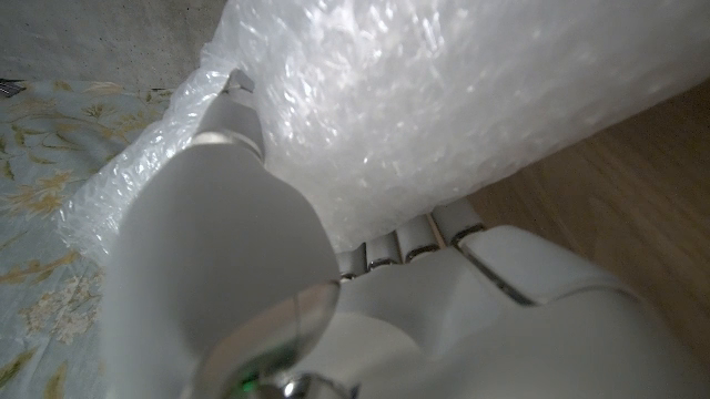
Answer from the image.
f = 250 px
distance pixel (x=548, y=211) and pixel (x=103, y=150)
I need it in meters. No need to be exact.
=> 0.78
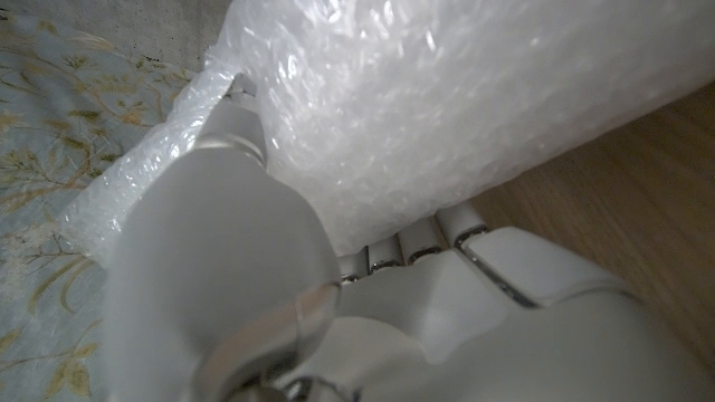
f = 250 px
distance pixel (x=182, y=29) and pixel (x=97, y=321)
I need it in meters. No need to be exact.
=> 0.78
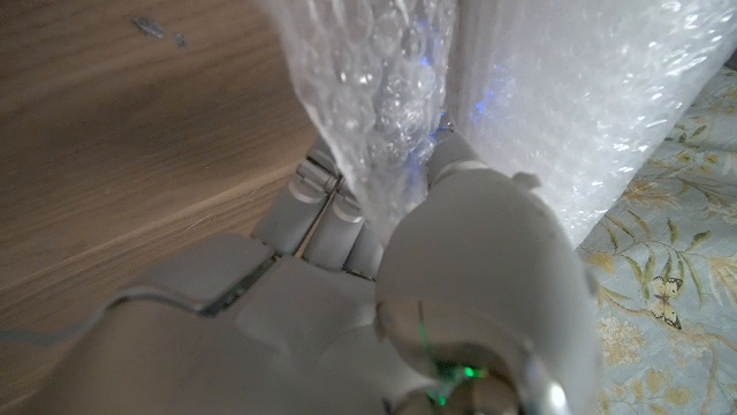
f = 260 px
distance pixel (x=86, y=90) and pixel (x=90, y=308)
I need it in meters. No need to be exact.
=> 0.23
